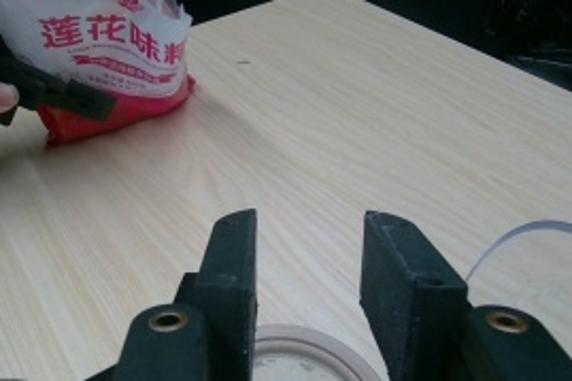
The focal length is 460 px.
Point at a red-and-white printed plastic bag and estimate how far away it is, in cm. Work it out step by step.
Location: (92, 20)
Opposite edges: (15, 56), (177, 4)
Apparent span = √((177 - 15)² + (56 - 4)²) = 170 px
True span ≈ 11.6 cm
Distance = focal length × true span / apparent span = 460 × 11.6 / 170 = 31.4 cm
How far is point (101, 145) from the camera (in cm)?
39.7
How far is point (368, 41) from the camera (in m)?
0.520
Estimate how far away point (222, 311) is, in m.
0.074
